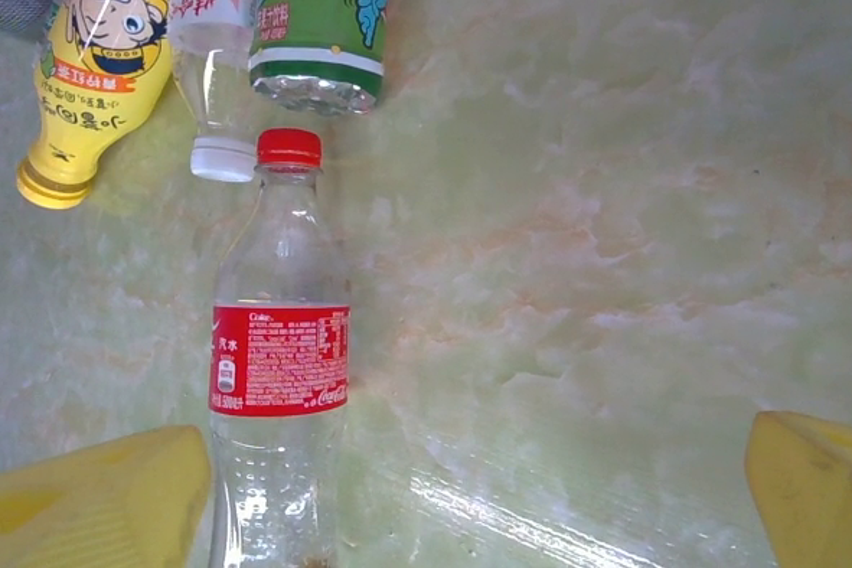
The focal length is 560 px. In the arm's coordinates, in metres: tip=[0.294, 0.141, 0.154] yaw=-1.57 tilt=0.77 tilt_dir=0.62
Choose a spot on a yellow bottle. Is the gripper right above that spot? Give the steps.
Yellow bottle: pixel (104, 65)
Going straight down, the gripper lands at: (656, 370)
Gap right in the picture ≈ -0.284 m
Gap up in the picture ≈ 0.172 m
Picture right, in the arm's axes = (cos(yaw), sin(yaw)) = (cos(-1.57), sin(-1.57)) = (0.001, -1.000)
Picture up, in the arm's axes = (-sin(yaw), cos(yaw)) = (1.000, 0.001)
Move = gap right * picture right + gap up * picture up = -0.284 * (0.001, -1.000) + 0.172 * (1.000, 0.001) = (0.172, 0.284) m
Target = tip + move = (0.294, 0.141) + (0.172, 0.284) = (0.466, 0.425) m
Length of the move = sqrt(0.172^2 + 0.284^2) = 0.332 m
Lined up (within 0.02 m)? 0.332 >= 0.02, so no
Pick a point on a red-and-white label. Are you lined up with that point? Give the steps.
Red-and-white label: pixel (280, 358)
Going straight down, the gripper lands at: (656, 370)
Gap right in the picture ≈ -0.139 m
Gap up in the picture ≈ 0.007 m
Picture right, in the arm's axes = (cos(yaw), sin(yaw)) = (cos(-1.57), sin(-1.57)) = (0.001, -1.000)
Picture up, in the arm's axes = (-sin(yaw), cos(yaw)) = (1.000, 0.001)
Move = gap right * picture right + gap up * picture up = -0.139 * (0.001, -1.000) + 0.007 * (1.000, 0.001) = (0.007, 0.139) m
Target = tip + move = (0.294, 0.141) + (0.007, 0.139) = (0.301, 0.280) m
Length of the move = sqrt(0.007^2 + 0.139^2) = 0.139 m
Lined up (within 0.02 m)? 0.139 >= 0.02, so no
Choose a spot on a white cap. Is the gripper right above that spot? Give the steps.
White cap: pixel (219, 159)
Going straight down, the gripper lands at: (656, 370)
Gap right in the picture ≈ -0.199 m
Gap up in the picture ≈ 0.105 m
Picture right, in the arm's axes = (cos(yaw), sin(yaw)) = (cos(-1.57), sin(-1.57)) = (0.001, -1.000)
Picture up, in the arm's axes = (-sin(yaw), cos(yaw)) = (1.000, 0.001)
Move = gap right * picture right + gap up * picture up = -0.199 * (0.001, -1.000) + 0.105 * (1.000, 0.001) = (0.105, 0.199) m
Target = tip + move = (0.294, 0.141) + (0.105, 0.199) = (0.399, 0.340) m
Length of the move = sqrt(0.105^2 + 0.199^2) = 0.225 m
Lined up (within 0.02 m)? 0.225 >= 0.02, so no
